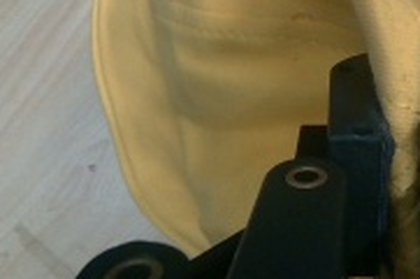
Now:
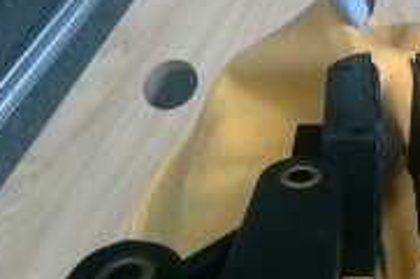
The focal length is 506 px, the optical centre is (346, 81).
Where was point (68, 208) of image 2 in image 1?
out of view
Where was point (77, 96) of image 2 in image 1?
out of view
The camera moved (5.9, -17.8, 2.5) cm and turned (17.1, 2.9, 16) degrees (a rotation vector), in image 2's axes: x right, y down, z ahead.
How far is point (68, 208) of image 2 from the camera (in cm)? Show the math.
In image 1: out of view, so can't triangulate
Depth by eye ~ 40.8 cm
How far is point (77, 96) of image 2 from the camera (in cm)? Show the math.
In image 1: out of view, so can't triangulate
Depth by eye ~ 45.2 cm
